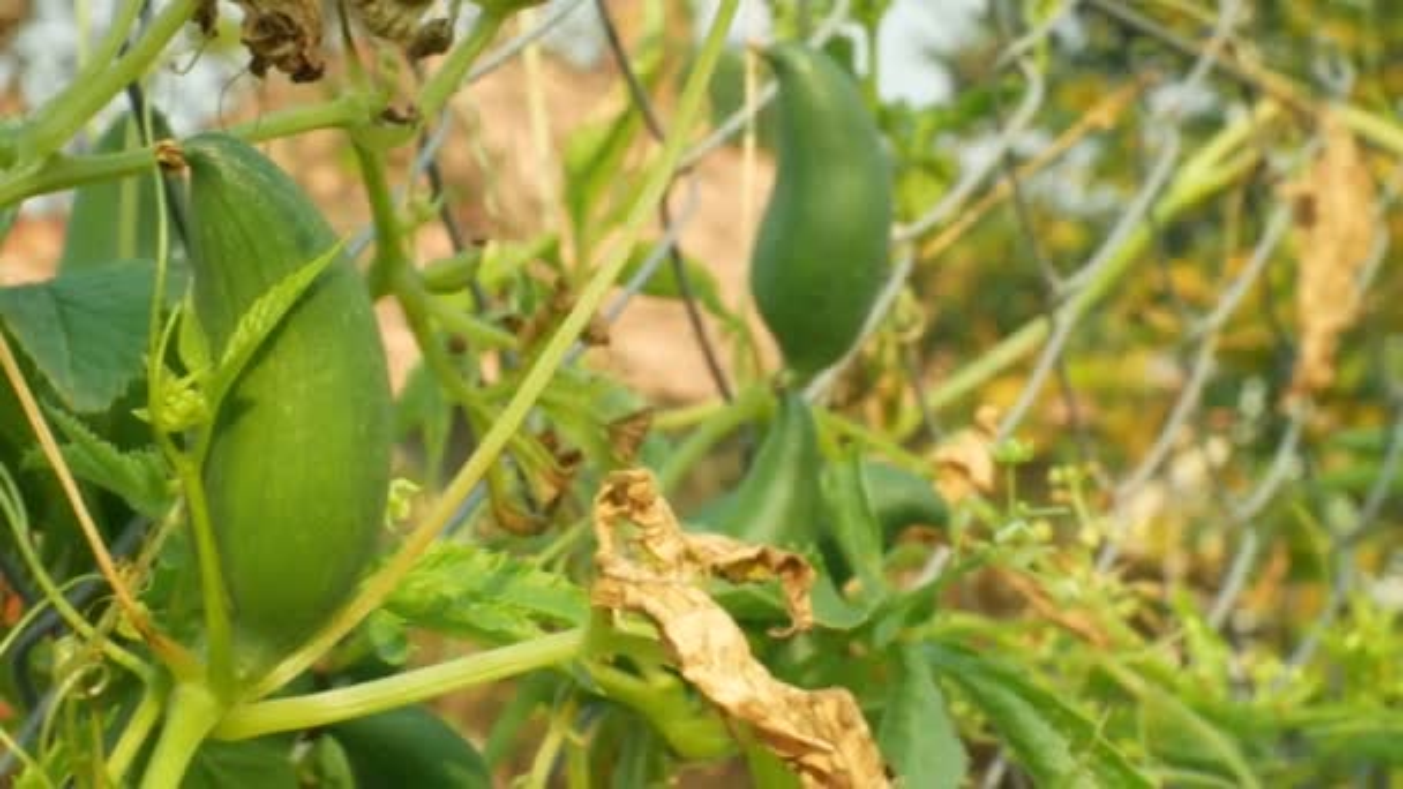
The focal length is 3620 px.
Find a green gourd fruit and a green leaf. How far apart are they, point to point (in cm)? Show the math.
Green gourd fruit: at (284, 402), depth ~ 78.9 cm
Green leaf: at (485, 596), depth ~ 84.2 cm
Gap across the image ~ 6.1 cm
Depth gap = 84.2 - 78.9 = 5.3 cm
Distance = sqrt(gap across the image**2 + depth gap**2) = sqrt(6.1**2 + 5.3**2) = 8.1 cm
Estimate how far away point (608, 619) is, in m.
0.811
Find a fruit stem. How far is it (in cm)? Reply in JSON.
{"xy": [398, 688], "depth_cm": 80.5}
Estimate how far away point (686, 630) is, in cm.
78.8
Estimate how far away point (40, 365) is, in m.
0.838
